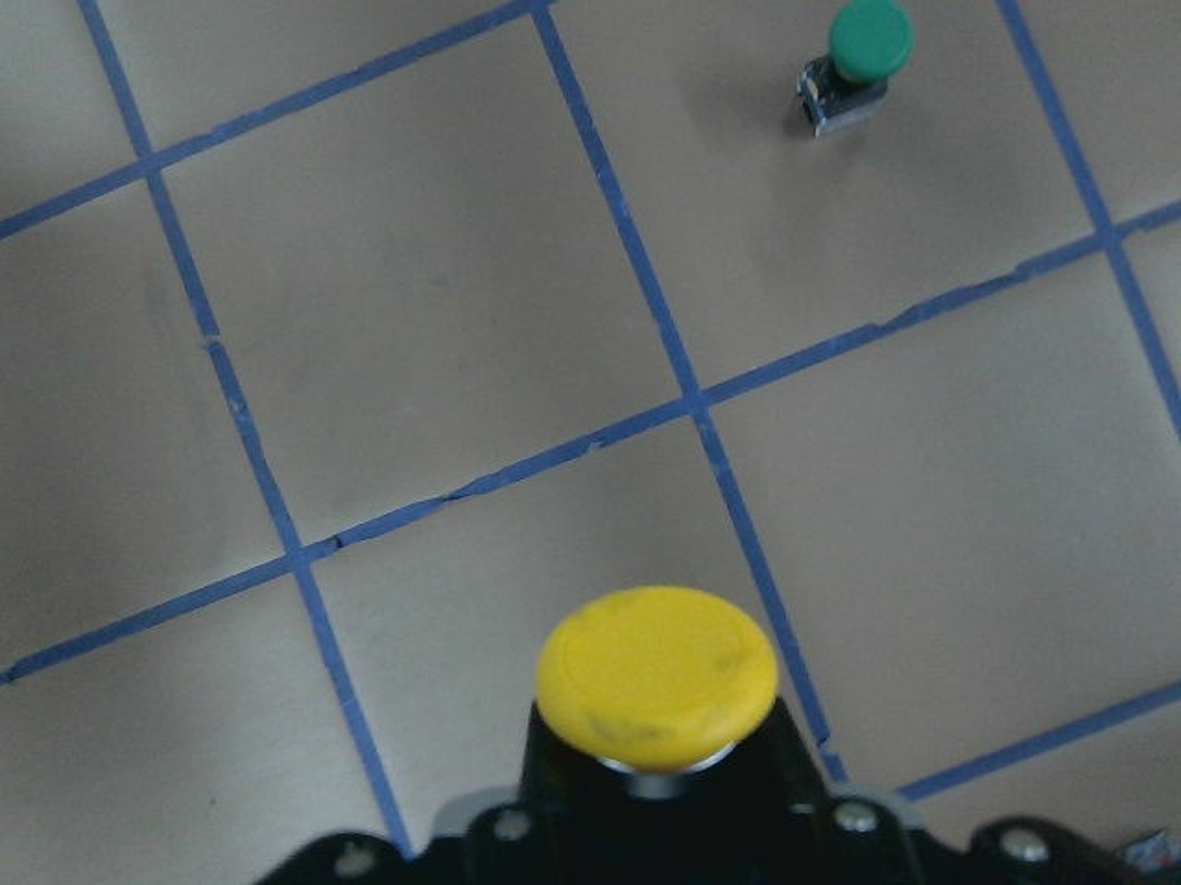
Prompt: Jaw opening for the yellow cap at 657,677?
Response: 1.5 in.

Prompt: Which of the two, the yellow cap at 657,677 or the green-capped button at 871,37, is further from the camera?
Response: The green-capped button.

